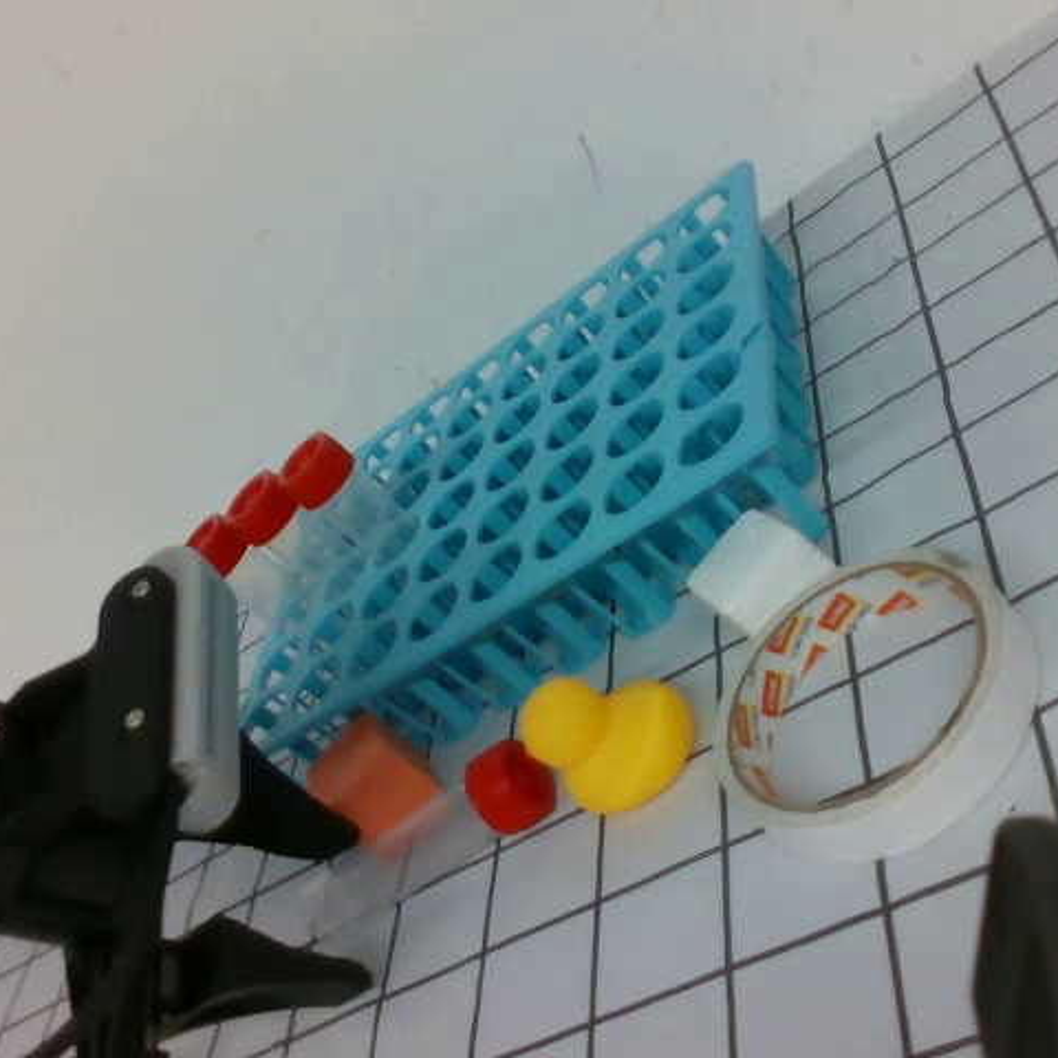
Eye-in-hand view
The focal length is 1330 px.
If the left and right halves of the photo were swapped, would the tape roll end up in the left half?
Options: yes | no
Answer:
yes
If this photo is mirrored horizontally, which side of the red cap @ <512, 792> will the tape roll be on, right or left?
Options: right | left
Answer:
left
